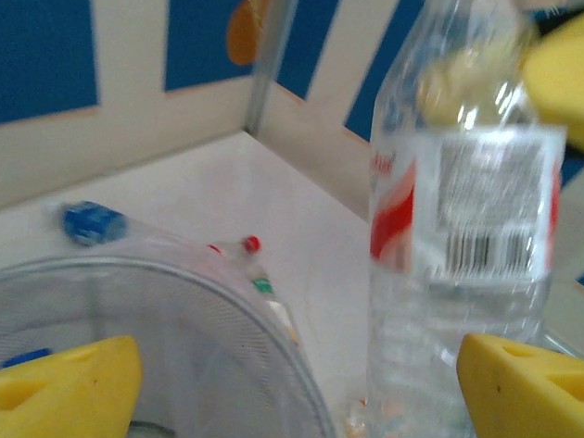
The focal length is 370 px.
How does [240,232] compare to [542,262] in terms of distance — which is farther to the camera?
[240,232]

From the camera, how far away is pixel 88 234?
525 mm

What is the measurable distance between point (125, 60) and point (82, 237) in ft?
0.98

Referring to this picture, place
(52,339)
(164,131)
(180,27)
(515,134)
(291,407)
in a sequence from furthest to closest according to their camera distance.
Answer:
(164,131) > (180,27) > (52,339) > (291,407) > (515,134)

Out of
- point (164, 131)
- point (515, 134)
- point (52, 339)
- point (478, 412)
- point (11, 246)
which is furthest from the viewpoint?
point (164, 131)

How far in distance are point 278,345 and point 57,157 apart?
0.57 metres

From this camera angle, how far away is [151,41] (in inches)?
24.11

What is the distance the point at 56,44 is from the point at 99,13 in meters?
0.08

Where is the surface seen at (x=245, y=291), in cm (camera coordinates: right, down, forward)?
(-3.2, 5.0, 25.1)

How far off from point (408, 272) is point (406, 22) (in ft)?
2.21

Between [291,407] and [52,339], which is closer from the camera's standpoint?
[291,407]

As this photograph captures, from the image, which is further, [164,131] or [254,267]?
[164,131]

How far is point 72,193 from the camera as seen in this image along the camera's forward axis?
628mm

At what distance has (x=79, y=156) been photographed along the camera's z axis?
2.098 ft

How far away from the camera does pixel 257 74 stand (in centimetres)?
86.9

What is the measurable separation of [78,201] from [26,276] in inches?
17.77

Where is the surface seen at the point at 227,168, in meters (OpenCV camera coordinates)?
(-0.141, -0.112, 0.799)

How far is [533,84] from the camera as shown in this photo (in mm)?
116

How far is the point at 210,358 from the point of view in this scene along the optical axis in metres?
0.27

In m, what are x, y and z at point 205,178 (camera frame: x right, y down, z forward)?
(-0.179, -0.084, 0.755)

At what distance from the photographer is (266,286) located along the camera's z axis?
0.55 m

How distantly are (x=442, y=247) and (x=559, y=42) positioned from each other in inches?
2.91

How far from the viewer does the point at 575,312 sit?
2.220 feet
